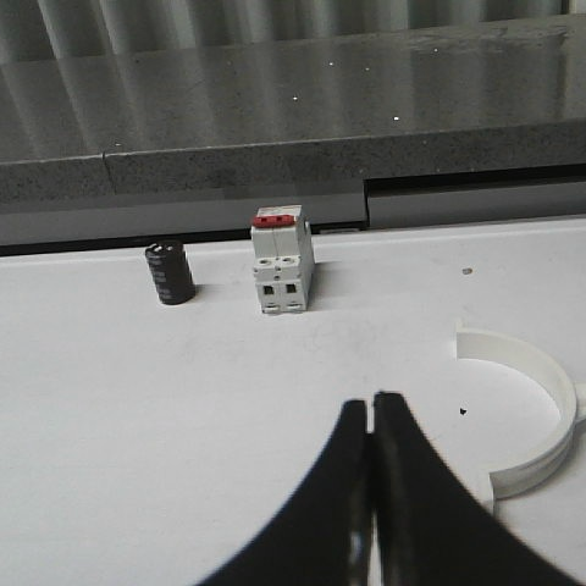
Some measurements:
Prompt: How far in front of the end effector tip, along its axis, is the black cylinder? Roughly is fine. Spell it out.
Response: Three hundred fifty-three millimetres

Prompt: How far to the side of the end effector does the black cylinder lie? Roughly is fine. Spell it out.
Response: One hundred sixty-four millimetres to the left

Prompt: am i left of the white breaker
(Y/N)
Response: N

